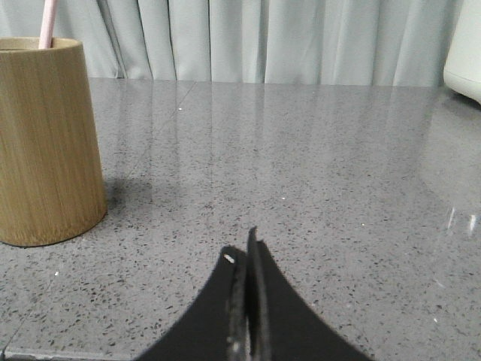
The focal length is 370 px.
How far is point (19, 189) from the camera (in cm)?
23.9
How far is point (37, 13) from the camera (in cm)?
71.1
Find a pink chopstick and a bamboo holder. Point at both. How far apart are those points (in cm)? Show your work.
Pink chopstick: pixel (47, 14), depth ≈ 26.6 cm
Bamboo holder: pixel (52, 192), depth ≈ 24.7 cm
Offset in the image plane ≈ 12.6 cm
Depth offset = 26.6 - 24.7 = 1.9 cm
Straight-line distance = sqrt(offset in the image plane^2 + depth offset^2) = sqrt(12.6^2 + 1.9^2) = 12.7 cm
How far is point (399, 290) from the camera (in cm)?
22.5
